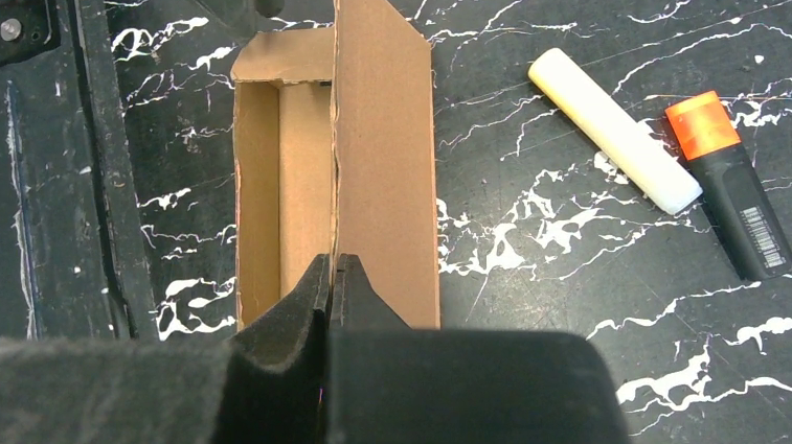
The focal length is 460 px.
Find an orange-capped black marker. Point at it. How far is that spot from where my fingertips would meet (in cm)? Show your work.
Where the fingertips would meet: at (335, 264), depth ≈ 14.9 cm
Orange-capped black marker: at (757, 248), depth ≈ 23.9 cm
Ahead = object depth − fingertip depth = 23.9 − 14.9 = 9.0 cm
Right of the fingertips ≈ 22.0 cm
Down from the fingertips ≈ 0.3 cm
Distance = √(ahead² + right² + down²) = √(9.0² + 22.0² + 0.3²) = 23.8 cm
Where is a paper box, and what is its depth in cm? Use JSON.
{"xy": [314, 169], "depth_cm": 26.0}
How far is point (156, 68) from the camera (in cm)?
34.8
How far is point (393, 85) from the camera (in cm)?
22.0
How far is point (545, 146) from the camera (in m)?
0.28
